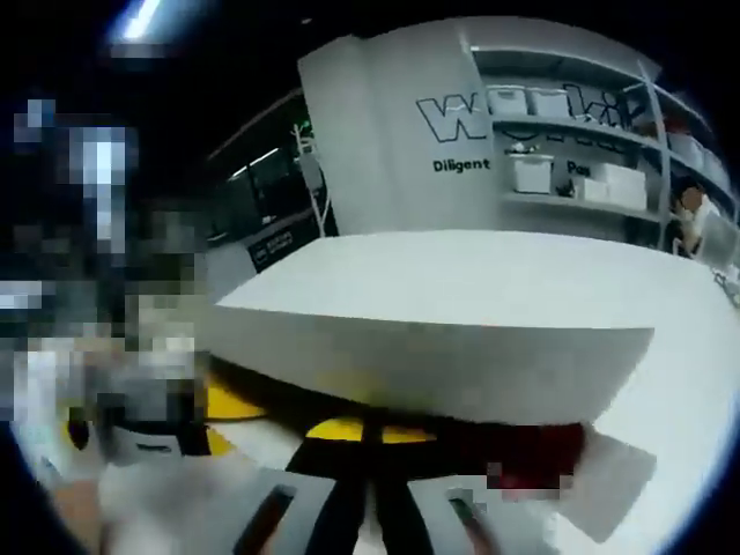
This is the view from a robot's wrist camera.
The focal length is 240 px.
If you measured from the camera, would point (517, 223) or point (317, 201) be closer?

point (517, 223)

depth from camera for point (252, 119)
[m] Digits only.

2.63

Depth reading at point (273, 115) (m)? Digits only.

2.53

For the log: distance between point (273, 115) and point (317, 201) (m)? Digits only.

1.96

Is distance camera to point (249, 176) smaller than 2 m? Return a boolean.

False

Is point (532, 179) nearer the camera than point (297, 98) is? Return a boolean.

True

